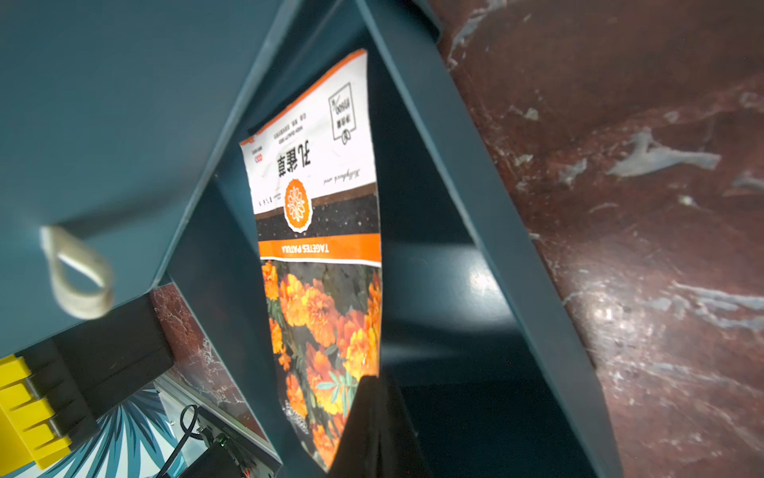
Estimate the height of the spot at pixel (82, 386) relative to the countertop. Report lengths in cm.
Its height is 10.1 cm.
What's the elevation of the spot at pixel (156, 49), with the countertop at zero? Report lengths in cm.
It's 9.7 cm up.
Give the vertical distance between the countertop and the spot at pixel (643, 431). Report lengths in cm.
Its height is 0.0 cm.
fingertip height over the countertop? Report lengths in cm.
The drop is 6.8 cm.
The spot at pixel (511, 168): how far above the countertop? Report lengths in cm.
It's 0.0 cm up.
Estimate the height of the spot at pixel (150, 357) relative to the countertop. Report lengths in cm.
Its height is 2.7 cm.
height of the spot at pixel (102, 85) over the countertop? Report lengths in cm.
Its height is 10.6 cm.
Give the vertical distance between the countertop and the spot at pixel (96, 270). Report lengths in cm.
It's 11.2 cm up.
